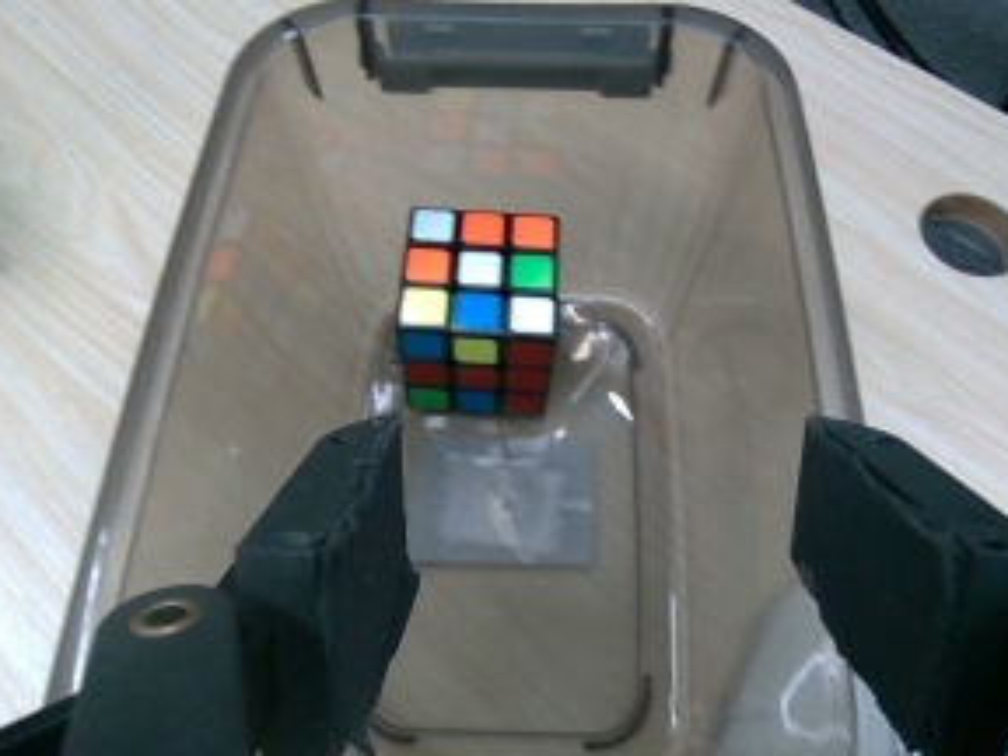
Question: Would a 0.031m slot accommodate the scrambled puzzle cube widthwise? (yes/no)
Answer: no

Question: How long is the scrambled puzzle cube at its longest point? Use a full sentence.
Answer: End to end, the scrambled puzzle cube spans about 0.076m.

